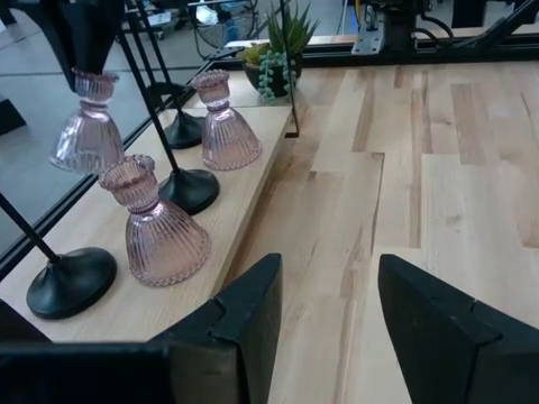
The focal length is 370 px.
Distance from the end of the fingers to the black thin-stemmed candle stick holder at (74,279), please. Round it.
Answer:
26 cm.
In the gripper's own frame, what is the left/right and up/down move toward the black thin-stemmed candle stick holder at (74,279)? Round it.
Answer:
Left: 19 cm / down: 10 cm.
